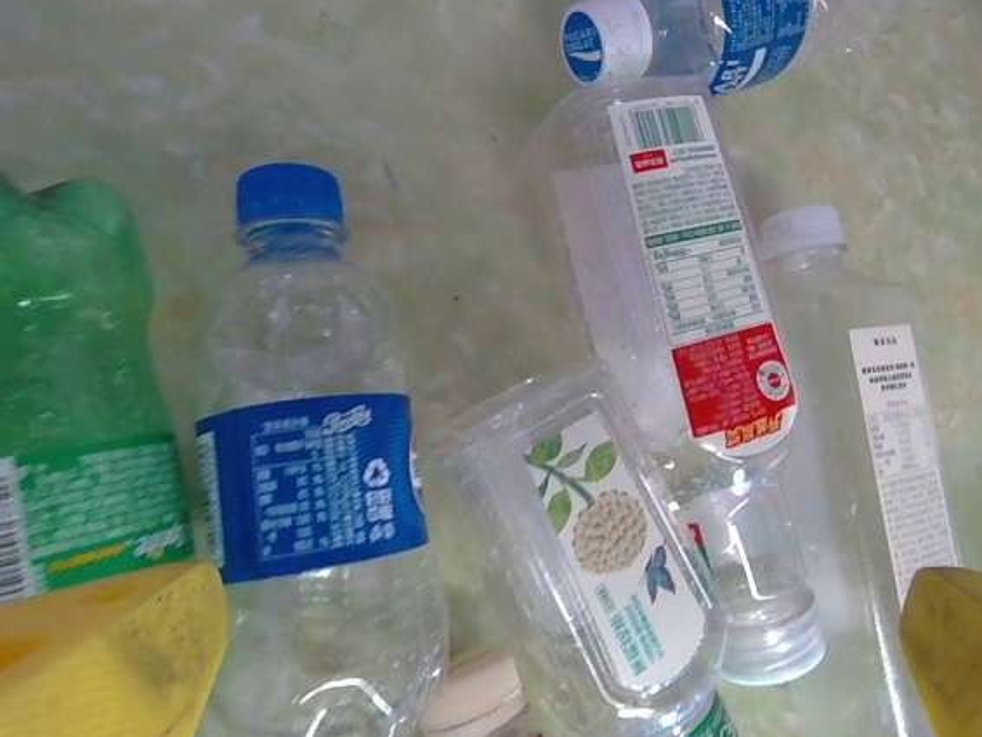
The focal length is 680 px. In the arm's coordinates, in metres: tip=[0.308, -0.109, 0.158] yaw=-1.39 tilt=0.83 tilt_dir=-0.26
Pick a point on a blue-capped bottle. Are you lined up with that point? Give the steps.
Blue-capped bottle: pixel (320, 328)
Where the gripper would land, going straight down: (414, 529)
Error right in the picture ~ -0.027 m
Error up in the picture ~ 0.051 m
Picture right, in the arm's axes = (cos(yaw), sin(yaw)) = (cos(-1.39), sin(-1.39)) = (0.180, -0.984)
Picture up, in the arm's axes = (-sin(yaw), cos(yaw)) = (0.984, 0.180)
Move = error right * picture right + error up * picture up = -0.027 * (0.180, -0.984) + 0.051 * (0.984, 0.180) = (0.045, 0.036) m
Target = tip + move = (0.308, -0.109) + (0.045, 0.036) = (0.353, -0.073) m
Distance to move = sqrt(0.045**2 + 0.036**2) = 0.058 m
Lined up (within 0.02 m)? 0.058 >= 0.02, so no
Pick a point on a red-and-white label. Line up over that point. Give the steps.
Red-and-white label: pixel (701, 276)
Where the gripper would land, going straight down: (414, 529)
Error right in the picture ~ 0.086 m
Error up in the picture ~ 0.079 m
Picture right, in the arm's axes = (cos(yaw), sin(yaw)) = (cos(-1.39), sin(-1.39)) = (0.180, -0.984)
Picture up, in the arm's axes = (-sin(yaw), cos(yaw)) = (0.984, 0.180)
Move = error right * picture right + error up * picture up = 0.086 * (0.180, -0.984) + 0.079 * (0.984, 0.180) = (0.093, -0.070) m
Target = tip + move = (0.308, -0.109) + (0.093, -0.070) = (0.401, -0.179) m
Distance to move = sqrt(0.093**2 + (-0.070)**2) = 0.116 m
Lined up to begin with (within 0.02 m)? 0.116 >= 0.02, so no
